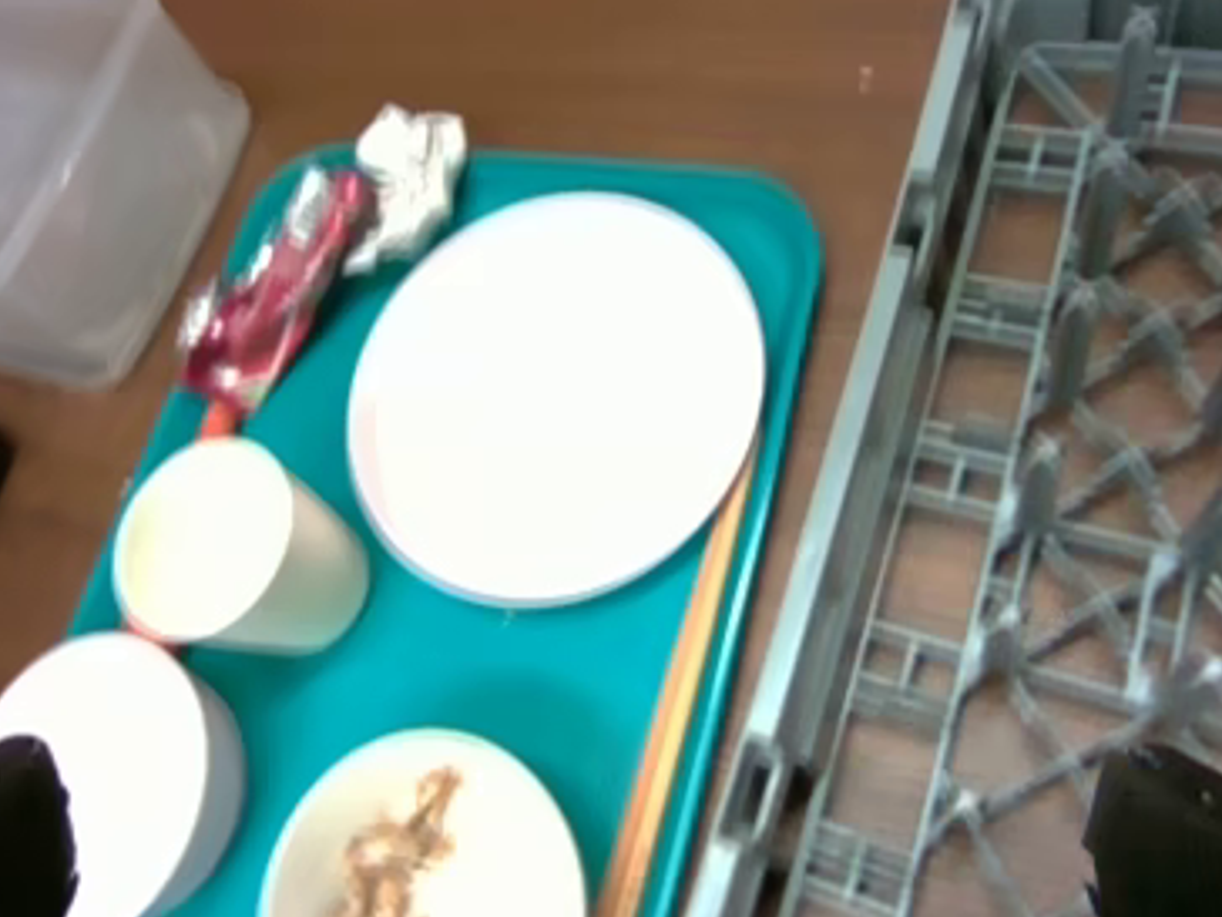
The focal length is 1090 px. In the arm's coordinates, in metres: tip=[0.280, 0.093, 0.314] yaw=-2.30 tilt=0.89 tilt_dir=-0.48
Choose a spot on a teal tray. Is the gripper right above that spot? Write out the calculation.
Teal tray: pixel (542, 680)
Spot straight below the gripper: (848, 868)
Gap right in the image ≈ -0.116 m
Gap up in the image ≈ 0.070 m
Image right, in the arm's axes = (cos(yaw), sin(yaw)) = (cos(-2.30), sin(-2.30)) = (-0.666, -0.746)
Image up, in the arm's axes = (-sin(yaw), cos(yaw)) = (0.746, -0.666)
Move = gap right × image right + gap up × image up = -0.116 × (-0.666, -0.746) + 0.070 × (0.746, -0.666) = (0.129, 0.040) m
Goal = tip + move = (0.280, 0.093) + (0.129, 0.040) = (0.409, 0.133) m
Distance to move = √(0.129² + 0.040²) = 0.135 m
Lined up (within 0.02 m)? 0.135 ≥ 0.02, so no
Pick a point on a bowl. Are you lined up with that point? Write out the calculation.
Bowl: pixel (498, 895)
Spot straight below the gripper: (848, 868)
Gap right in the image ≈ -0.124 m
Gap up in the image ≈ -0.009 m
Image right, in the arm's axes = (cos(yaw), sin(yaw)) = (cos(-2.30), sin(-2.30)) = (-0.666, -0.746)
Image up, in the arm's axes = (-sin(yaw), cos(yaw)) = (0.746, -0.666)
Move = gap right × image right + gap up × image up = -0.124 × (-0.666, -0.746) + (-0.009) × (0.746, -0.666) = (0.076, 0.098) m
Goal = tip + move = (0.280, 0.093) + (0.076, 0.098) = (0.356, 0.191) m
Distance to move = √(0.076² + 0.098²) = 0.124 m
Lined up (within 0.02 m)? 0.124 ≥ 0.02, so no
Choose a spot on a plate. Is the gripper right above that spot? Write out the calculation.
Plate: pixel (558, 377)
Spot straight below the gripper: (848, 868)
Gap right in the image ≈ -0.110 m
Gap up in the image ≈ 0.203 m
Image right, in the arm's axes = (cos(yaw), sin(yaw)) = (cos(-2.30), sin(-2.30)) = (-0.666, -0.746)
Image up, in the arm's axes = (-sin(yaw), cos(yaw)) = (0.746, -0.666)
Move = gap right × image right + gap up × image up = -0.110 × (-0.666, -0.746) + 0.203 × (0.746, -0.666) = (0.225, -0.053) m
Goal = tip + move = (0.280, 0.093) + (0.225, -0.053) = (0.505, 0.040) m
Distance to move = √(0.225² + (-0.053)²) = 0.231 m
Lined up (within 0.02 m)? 0.231 ≥ 0.02, so no
